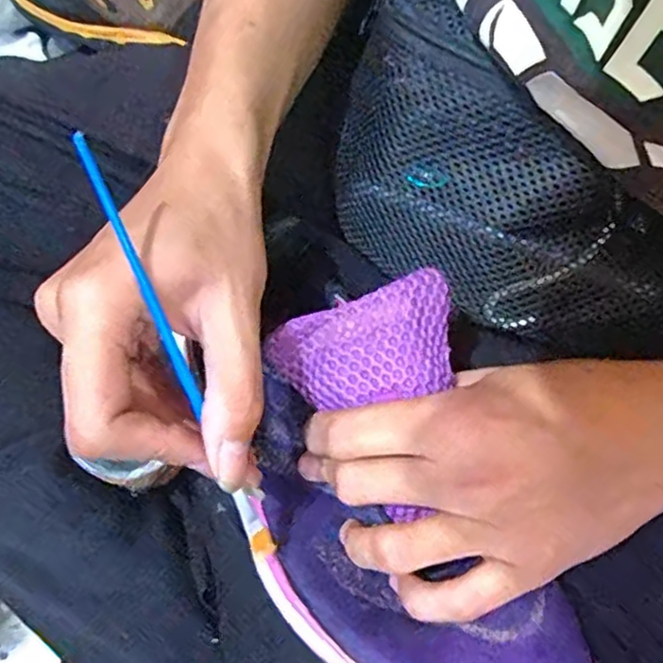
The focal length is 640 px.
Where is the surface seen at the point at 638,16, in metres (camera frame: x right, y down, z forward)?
(0.091, -0.093, 0.189)

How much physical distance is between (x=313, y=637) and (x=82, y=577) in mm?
128

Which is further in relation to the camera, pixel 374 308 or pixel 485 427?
pixel 374 308

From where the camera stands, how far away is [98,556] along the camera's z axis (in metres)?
0.304

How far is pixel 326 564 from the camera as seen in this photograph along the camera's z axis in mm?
263

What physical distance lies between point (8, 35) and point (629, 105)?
586mm

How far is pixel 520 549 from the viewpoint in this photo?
23.2cm

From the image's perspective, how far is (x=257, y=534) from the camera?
0.248 meters

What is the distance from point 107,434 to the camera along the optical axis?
0.202 metres

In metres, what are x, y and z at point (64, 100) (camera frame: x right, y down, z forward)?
(-0.145, -0.126, 0.347)

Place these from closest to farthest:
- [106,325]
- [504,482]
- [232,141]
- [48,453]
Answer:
[106,325] → [504,482] → [232,141] → [48,453]

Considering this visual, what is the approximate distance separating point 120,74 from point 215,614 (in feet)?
0.964

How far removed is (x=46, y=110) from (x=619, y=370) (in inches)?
12.33

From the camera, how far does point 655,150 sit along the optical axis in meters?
0.217

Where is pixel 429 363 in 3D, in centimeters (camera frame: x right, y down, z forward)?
(3.9, 1.3, 25.4)

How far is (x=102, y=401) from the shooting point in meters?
0.202

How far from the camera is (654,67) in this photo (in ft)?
0.635

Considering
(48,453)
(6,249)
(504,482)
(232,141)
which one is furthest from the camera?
(6,249)

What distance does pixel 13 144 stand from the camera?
0.336m

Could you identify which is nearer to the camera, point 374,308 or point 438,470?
point 438,470

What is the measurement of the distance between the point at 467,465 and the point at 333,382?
6.3 centimetres

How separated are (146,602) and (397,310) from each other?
0.186 metres
